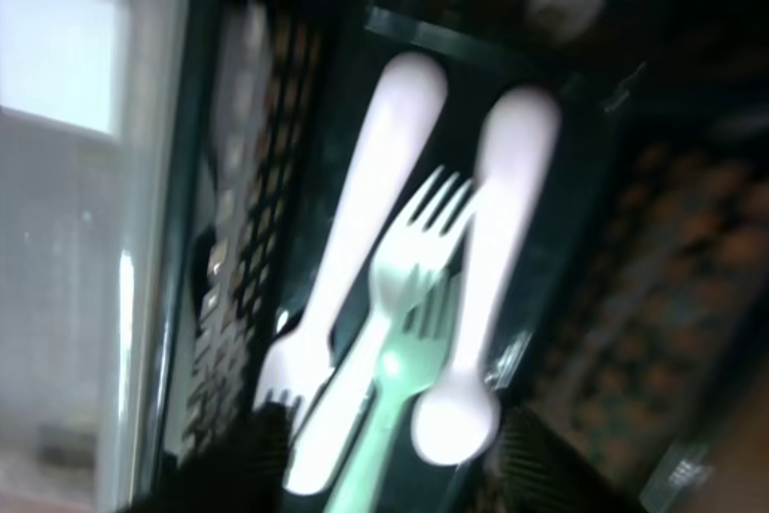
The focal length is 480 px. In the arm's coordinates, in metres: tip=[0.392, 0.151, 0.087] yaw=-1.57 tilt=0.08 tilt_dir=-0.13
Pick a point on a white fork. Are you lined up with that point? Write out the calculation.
White fork: at (417, 247)
Going straight down, the gripper lands at: (392, 277)
Gap right in the image ≈ 0.008 m
Gap up in the image ≈ 0.011 m
Image right, in the arm's axes = (cos(yaw), sin(yaw)) = (cos(-1.57), sin(-1.57)) = (0.001, -1.000)
Image up, in the arm's axes = (-sin(yaw), cos(yaw)) = (1.000, 0.001)
Move = gap right * image right + gap up * image up = 0.008 * (0.001, -1.000) + 0.011 * (1.000, 0.001) = (0.011, -0.008) m
Target = tip + move = (0.392, 0.151) + (0.011, -0.008) = (0.403, 0.143) m
Distance to move = sqrt(0.011^2 + (-0.008)^2) = 0.014 m
Lined up (within 0.02 m)? 0.014 < 0.02, so yes
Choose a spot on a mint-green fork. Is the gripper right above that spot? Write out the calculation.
Mint-green fork: at (409, 363)
Going straight down, the gripper lands at: (392, 277)
Gap right in the image ≈ 0.007 m
Gap up in the image ≈ -0.036 m
Image right, in the arm's axes = (cos(yaw), sin(yaw)) = (cos(-1.57), sin(-1.57)) = (0.001, -1.000)
Image up, in the arm's axes = (-sin(yaw), cos(yaw)) = (1.000, 0.001)
Move = gap right * image right + gap up * image up = 0.007 * (0.001, -1.000) + (-0.036) * (1.000, 0.001) = (-0.036, -0.007) m
Target = tip + move = (0.392, 0.151) + (-0.036, -0.007) = (0.356, 0.144) m
Distance to move = sqrt((-0.036)^2 + (-0.007)^2) = 0.037 m
Lined up (within 0.02 m)? 0.037 >= 0.02, so no
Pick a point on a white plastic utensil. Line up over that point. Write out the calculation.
White plastic utensil: at (455, 409)
Going straight down, the gripper lands at: (392, 277)
Gap right in the image ≈ 0.026 m
Gap up in the image ≈ -0.059 m
Image right, in the arm's axes = (cos(yaw), sin(yaw)) = (cos(-1.57), sin(-1.57)) = (0.001, -1.000)
Image up, in the arm's axes = (-sin(yaw), cos(yaw)) = (1.000, 0.001)
Move = gap right * image right + gap up * image up = 0.026 * (0.001, -1.000) + (-0.059) * (1.000, 0.001) = (-0.059, -0.026) m
Target = tip + move = (0.392, 0.151) + (-0.059, -0.026) = (0.333, 0.125) m
Distance to move = sqrt((-0.059)^2 + (-0.026)^2) = 0.064 m
Lined up already (within 0.02 m)? 0.064 >= 0.02, so no
